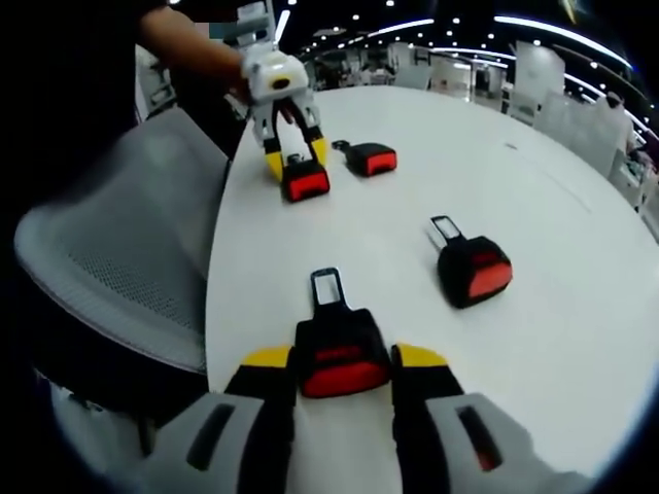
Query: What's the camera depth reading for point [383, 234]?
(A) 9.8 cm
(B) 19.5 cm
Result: B
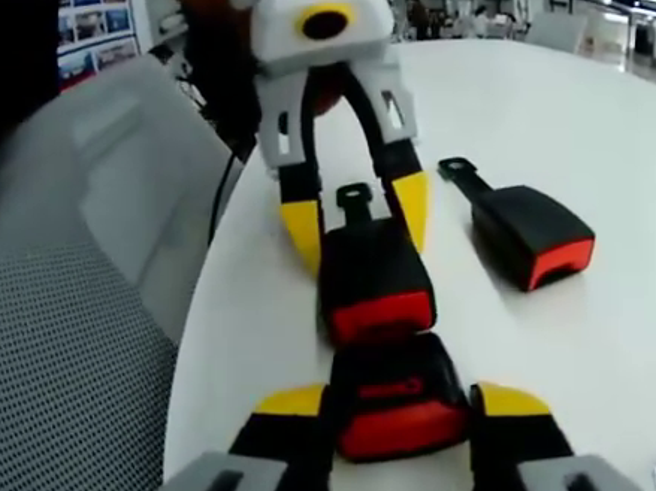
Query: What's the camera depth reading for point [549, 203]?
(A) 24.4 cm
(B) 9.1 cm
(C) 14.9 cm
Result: C
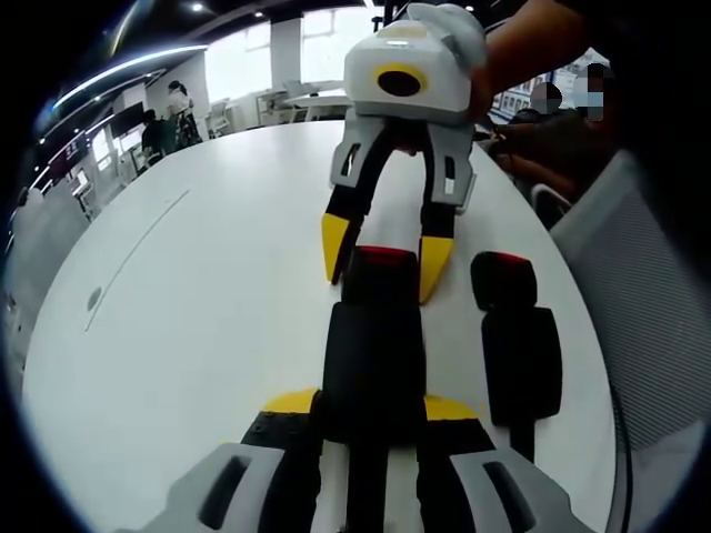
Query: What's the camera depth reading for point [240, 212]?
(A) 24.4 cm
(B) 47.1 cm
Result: A
